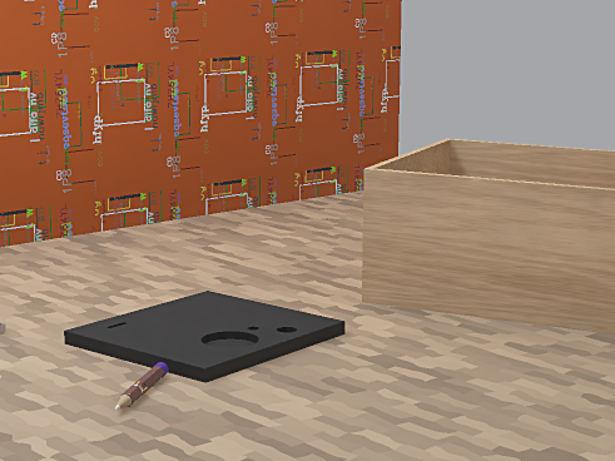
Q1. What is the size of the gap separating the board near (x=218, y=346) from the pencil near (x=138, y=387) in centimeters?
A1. 0.5

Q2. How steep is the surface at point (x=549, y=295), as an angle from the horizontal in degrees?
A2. 90

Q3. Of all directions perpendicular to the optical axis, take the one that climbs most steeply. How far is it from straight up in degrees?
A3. 12

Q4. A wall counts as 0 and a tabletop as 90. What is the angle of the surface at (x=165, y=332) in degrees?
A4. 90

